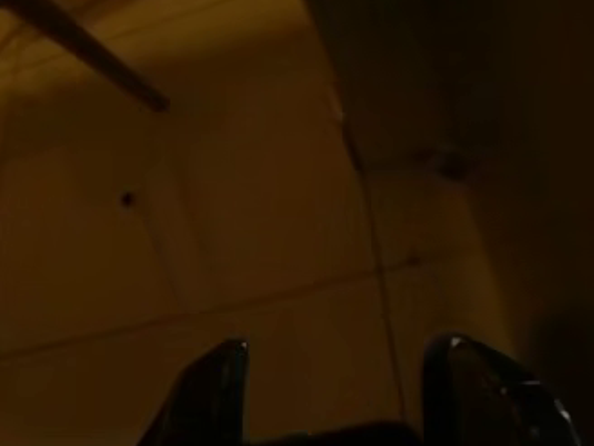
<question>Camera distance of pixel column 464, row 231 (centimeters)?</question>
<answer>93.8 centimeters</answer>
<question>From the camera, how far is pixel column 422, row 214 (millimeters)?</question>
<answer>975 millimeters</answer>
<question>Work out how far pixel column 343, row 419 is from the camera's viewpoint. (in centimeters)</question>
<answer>85.2 centimeters</answer>
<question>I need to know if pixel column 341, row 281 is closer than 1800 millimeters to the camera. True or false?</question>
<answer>true</answer>
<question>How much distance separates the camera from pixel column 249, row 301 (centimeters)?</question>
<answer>97.2 centimeters</answer>
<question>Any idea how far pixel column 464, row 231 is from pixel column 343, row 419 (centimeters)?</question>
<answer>28.5 centimeters</answer>
